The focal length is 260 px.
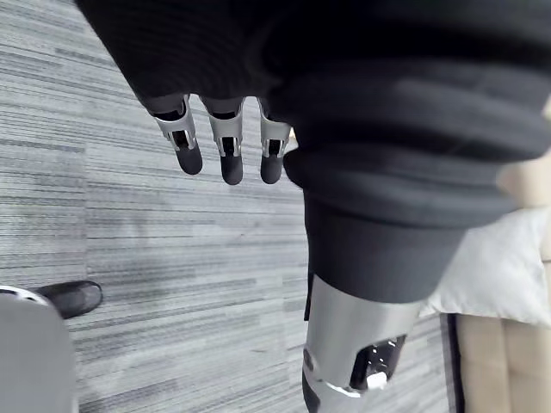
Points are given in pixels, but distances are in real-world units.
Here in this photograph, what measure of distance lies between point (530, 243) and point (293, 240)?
31.59 inches

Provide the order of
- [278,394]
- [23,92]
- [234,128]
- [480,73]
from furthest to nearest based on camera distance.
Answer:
[278,394]
[23,92]
[234,128]
[480,73]

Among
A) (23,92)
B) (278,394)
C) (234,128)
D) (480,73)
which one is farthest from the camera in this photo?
(278,394)

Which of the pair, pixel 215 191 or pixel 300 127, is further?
pixel 215 191

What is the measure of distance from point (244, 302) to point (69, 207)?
0.408m

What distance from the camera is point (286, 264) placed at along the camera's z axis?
711 mm

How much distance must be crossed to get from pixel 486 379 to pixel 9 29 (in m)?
1.774

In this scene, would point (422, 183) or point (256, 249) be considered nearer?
point (422, 183)

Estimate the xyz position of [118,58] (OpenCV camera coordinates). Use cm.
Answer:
(-4.5, -4.3, 7.1)

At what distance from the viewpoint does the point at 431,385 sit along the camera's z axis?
1014mm

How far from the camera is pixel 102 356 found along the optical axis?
0.483 meters

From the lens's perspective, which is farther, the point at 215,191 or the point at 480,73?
the point at 215,191

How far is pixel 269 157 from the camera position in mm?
167

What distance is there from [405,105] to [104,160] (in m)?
0.610

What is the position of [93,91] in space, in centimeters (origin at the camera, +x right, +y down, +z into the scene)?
(-37.8, -24.6, 52.3)

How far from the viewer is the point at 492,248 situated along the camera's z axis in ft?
3.024

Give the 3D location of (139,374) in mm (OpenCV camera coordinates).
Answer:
(-279, 314, 512)

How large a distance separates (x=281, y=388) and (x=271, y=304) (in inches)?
8.40

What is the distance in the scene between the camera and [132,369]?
1.662 feet

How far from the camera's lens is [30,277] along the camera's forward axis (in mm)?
445

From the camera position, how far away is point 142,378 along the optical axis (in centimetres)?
51.4

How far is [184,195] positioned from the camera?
23.20 inches
